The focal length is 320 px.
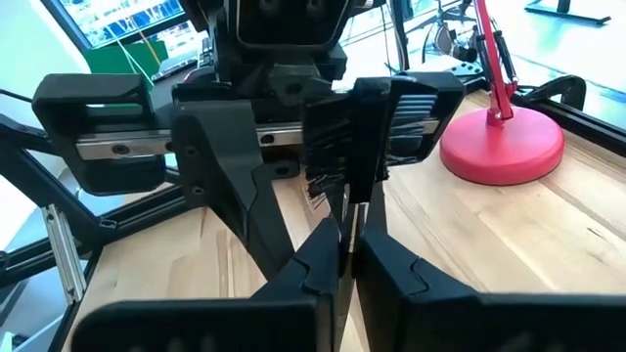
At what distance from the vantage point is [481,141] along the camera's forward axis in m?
0.42

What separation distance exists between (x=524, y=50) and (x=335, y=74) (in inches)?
107.57

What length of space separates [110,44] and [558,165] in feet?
10.85

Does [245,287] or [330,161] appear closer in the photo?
[330,161]

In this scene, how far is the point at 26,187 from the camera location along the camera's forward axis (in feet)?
1.49

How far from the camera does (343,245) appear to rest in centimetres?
9.5

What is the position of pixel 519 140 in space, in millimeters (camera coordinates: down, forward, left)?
(-45, 399, -254)

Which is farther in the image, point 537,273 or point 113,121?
point 537,273

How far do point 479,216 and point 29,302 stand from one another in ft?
2.17

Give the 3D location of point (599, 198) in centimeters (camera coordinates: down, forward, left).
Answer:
(2.4, 33.7, -30.0)

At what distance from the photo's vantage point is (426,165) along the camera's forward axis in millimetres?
456

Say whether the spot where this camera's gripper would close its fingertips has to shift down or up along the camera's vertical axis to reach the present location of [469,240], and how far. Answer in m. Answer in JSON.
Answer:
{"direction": "down", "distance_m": 0.052}

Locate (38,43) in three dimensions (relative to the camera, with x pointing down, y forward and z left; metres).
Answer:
(-1.083, 2.572, 2.297)

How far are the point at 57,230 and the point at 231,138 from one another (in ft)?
1.71

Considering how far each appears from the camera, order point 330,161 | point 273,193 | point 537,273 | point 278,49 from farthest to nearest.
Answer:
point 537,273 > point 278,49 > point 273,193 > point 330,161

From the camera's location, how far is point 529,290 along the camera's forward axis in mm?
289

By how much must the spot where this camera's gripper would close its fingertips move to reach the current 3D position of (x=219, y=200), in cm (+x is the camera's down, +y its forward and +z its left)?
(-0.7, 3.3, 5.5)

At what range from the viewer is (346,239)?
96 mm

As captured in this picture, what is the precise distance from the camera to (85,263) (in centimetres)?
51.1

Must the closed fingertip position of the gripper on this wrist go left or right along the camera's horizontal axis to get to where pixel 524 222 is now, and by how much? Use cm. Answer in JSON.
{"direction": "right", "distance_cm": 21.2}

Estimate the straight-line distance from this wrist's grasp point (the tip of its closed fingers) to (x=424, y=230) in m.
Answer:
0.29

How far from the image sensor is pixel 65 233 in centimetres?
48.4

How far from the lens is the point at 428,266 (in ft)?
0.23

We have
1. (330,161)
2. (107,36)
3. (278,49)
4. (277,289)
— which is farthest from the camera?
(107,36)

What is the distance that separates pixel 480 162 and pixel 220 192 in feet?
1.16

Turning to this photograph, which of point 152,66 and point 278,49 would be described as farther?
point 152,66

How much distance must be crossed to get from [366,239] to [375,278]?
0.01 meters
